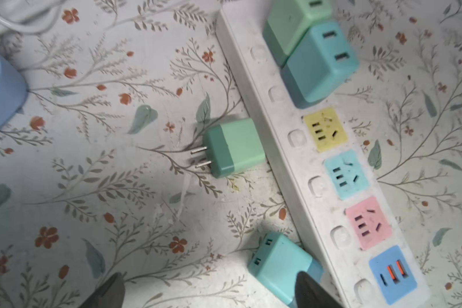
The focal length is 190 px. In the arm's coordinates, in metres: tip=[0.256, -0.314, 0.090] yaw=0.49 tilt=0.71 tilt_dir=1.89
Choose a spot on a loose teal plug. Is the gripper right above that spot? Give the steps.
Loose teal plug: at (277, 269)
Going straight down, the gripper lands at: (194, 257)
Gap right in the picture ≈ 0.063 m
Gap up in the picture ≈ -0.007 m
Picture right, in the arm's axes = (cos(yaw), sin(yaw)) = (cos(0.49), sin(0.49)) = (0.882, 0.471)
Picture up, in the arm's axes = (-sin(yaw), cos(yaw)) = (-0.471, 0.882)
Move = gap right · picture right + gap up · picture up = 0.063 · (0.882, 0.471) + (-0.007) · (-0.471, 0.882) = (0.059, 0.023) m
New position = tip + move = (0.256, -0.314) + (0.059, 0.023) = (0.315, -0.291) m
Length of the move = √(0.059² + 0.023²) = 0.063 m
Lined up (within 0.02 m)? 0.063 ≥ 0.02, so no
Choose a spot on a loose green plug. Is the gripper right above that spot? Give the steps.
Loose green plug: at (231, 147)
Going straight down, the gripper lands at: (194, 257)
Gap right in the picture ≈ 0.029 m
Gap up in the picture ≈ 0.086 m
Picture right, in the arm's axes = (cos(yaw), sin(yaw)) = (cos(0.49), sin(0.49)) = (0.882, 0.471)
Picture up, in the arm's axes = (-sin(yaw), cos(yaw)) = (-0.471, 0.882)
Move = gap right · picture right + gap up · picture up = 0.029 · (0.882, 0.471) + 0.086 · (-0.471, 0.882) = (-0.015, 0.090) m
New position = tip + move = (0.256, -0.314) + (-0.015, 0.090) = (0.241, -0.224) m
Length of the move = √((-0.015)² + 0.090²) = 0.091 m
Lined up (within 0.02 m)? 0.091 ≥ 0.02, so no
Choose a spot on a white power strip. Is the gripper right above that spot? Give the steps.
White power strip: at (270, 125)
Going straight down, the gripper lands at: (194, 257)
Gap right in the picture ≈ 0.065 m
Gap up in the picture ≈ 0.106 m
Picture right, in the arm's axes = (cos(yaw), sin(yaw)) = (cos(0.49), sin(0.49)) = (0.882, 0.471)
Picture up, in the arm's axes = (-sin(yaw), cos(yaw)) = (-0.471, 0.882)
Move = gap right · picture right + gap up · picture up = 0.065 · (0.882, 0.471) + 0.106 · (-0.471, 0.882) = (0.007, 0.124) m
New position = tip + move = (0.256, -0.314) + (0.007, 0.124) = (0.263, -0.190) m
Length of the move = √(0.007² + 0.124²) = 0.124 m
Lined up (within 0.02 m)? 0.124 ≥ 0.02, so no
